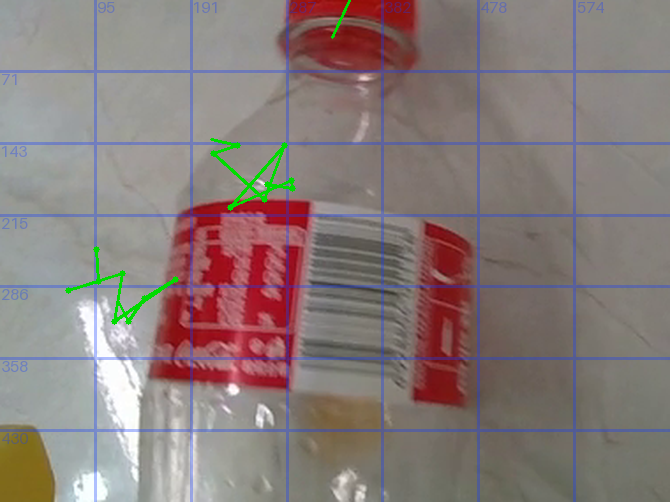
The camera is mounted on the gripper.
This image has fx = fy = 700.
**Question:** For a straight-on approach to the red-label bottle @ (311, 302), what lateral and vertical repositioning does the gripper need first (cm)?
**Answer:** left: 1.3 / up: 0.8

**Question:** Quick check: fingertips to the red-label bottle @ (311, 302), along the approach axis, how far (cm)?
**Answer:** 2.6

